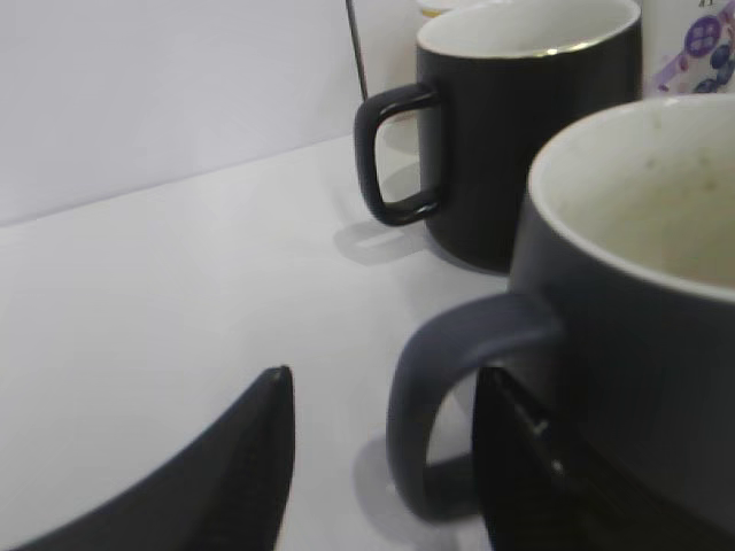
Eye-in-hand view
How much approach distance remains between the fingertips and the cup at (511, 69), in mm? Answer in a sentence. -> Projected onto the approach axis, the distance from the fingertips to the cup at (511, 69) comes to 92mm.
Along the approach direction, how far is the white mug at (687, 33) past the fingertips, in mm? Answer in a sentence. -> In the gripper's forward direction, the gap from the tips to the white mug at (687, 33) measures 193mm.
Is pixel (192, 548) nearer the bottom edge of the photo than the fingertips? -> Yes.
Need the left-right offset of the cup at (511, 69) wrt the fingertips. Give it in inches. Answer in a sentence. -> Compared with the fingertips, the cup at (511, 69) sits off to the side by 1.7in right.
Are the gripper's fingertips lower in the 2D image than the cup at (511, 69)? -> Yes.
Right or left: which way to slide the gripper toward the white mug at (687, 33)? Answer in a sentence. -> In this image, the white mug at (687, 33) sits on the gripper's right.
